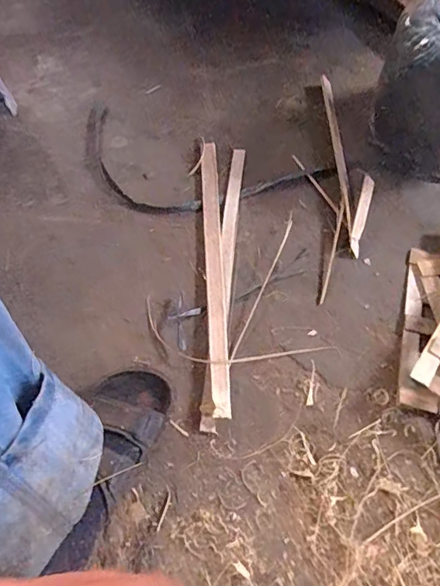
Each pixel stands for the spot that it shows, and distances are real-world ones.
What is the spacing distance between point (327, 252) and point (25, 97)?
1.797 feet

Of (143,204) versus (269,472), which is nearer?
(269,472)

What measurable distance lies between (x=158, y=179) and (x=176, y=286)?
0.18m

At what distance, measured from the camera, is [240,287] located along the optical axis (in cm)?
65.2

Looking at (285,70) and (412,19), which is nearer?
(412,19)

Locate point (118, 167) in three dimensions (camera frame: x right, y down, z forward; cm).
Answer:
(-15.8, -19.4, 74.3)

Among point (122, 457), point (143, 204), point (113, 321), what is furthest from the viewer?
point (143, 204)

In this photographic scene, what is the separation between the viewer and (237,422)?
589 millimetres

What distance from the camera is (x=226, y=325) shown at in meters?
0.63

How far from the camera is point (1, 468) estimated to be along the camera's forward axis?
0.36m

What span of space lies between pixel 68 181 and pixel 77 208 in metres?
0.05

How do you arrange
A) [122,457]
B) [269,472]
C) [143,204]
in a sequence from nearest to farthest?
[122,457]
[269,472]
[143,204]

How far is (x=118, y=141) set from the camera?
2.498 ft

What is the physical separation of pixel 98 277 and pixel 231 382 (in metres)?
0.24

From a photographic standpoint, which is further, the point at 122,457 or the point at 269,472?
the point at 269,472

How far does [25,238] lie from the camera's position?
0.70 metres

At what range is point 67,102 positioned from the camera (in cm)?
79.7

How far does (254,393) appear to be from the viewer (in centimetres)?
60.2

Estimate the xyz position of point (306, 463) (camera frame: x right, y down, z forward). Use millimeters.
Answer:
(102, 202, 576)

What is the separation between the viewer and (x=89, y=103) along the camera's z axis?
792 mm

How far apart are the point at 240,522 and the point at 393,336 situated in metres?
0.30

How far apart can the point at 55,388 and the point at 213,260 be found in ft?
1.03

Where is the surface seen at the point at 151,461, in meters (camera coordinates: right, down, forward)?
(-0.080, 0.198, 0.569)
